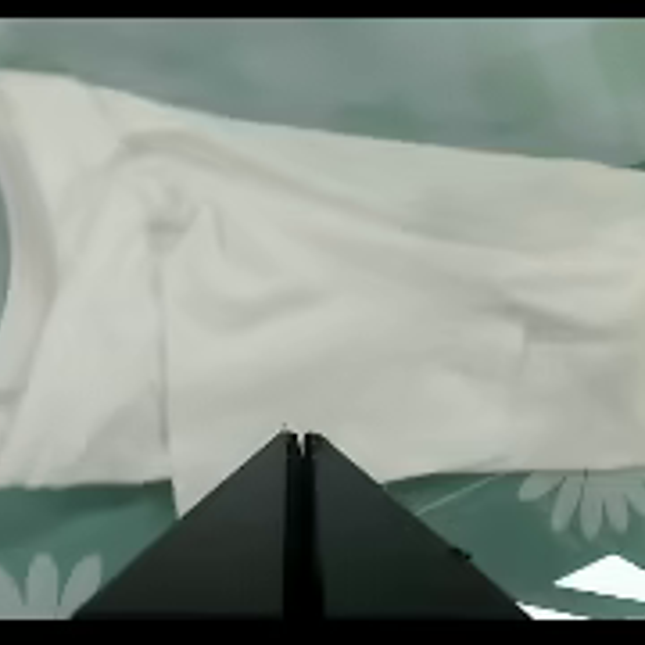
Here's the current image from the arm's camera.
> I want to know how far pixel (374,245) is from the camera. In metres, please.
about 0.438 metres
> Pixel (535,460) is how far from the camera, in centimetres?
about 46.8 centimetres
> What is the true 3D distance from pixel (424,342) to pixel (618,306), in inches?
about 4.8 inches
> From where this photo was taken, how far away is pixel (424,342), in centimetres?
about 44.7 centimetres
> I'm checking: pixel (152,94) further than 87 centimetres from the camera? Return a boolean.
false
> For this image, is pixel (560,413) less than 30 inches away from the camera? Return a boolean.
true
